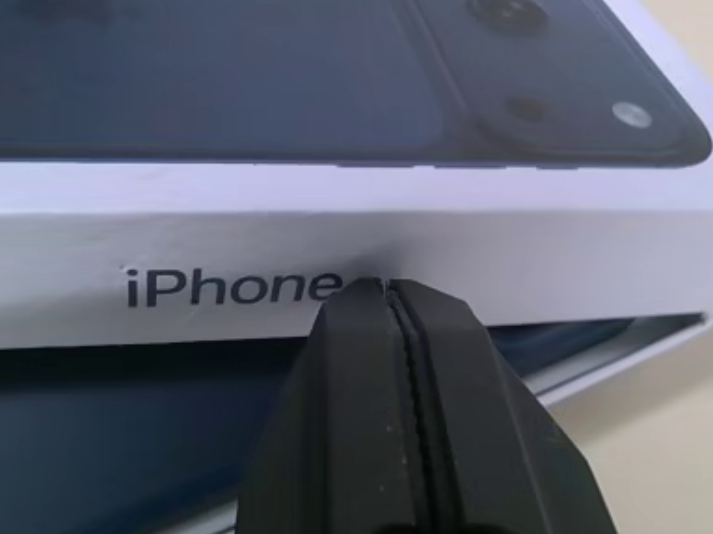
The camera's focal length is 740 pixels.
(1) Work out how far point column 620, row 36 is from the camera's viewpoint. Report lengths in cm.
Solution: 14.3 cm
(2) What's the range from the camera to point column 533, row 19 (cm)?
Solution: 13.9 cm
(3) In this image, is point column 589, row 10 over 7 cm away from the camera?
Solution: yes
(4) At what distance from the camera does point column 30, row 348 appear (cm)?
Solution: 10.3 cm
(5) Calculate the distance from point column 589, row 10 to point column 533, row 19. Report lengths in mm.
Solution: 16 mm
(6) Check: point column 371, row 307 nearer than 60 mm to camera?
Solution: no
